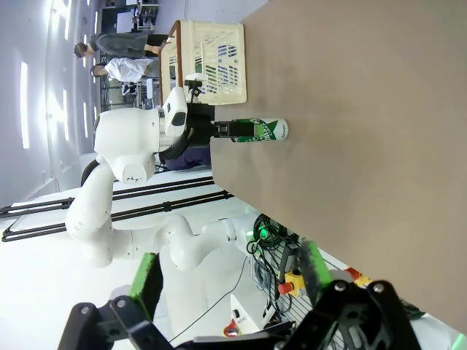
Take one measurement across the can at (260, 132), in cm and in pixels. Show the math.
Physical span ≈ 4.9 cm
Edge pixels: (260, 119), (260, 141)
Apparent span = 141 − 119 = 22 px
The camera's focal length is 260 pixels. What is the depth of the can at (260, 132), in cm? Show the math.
Depth = focal length × physical span ÷ apparent span = 260 × 4.9 ÷ 22 = 57.9 cm
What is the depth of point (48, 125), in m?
3.387
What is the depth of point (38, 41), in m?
2.703
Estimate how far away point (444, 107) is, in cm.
25.9
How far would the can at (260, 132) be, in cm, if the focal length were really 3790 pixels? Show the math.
Depth = focal length × physical span ÷ apparent span = 3790 × 4.9 ÷ 22 = 844.1 cm
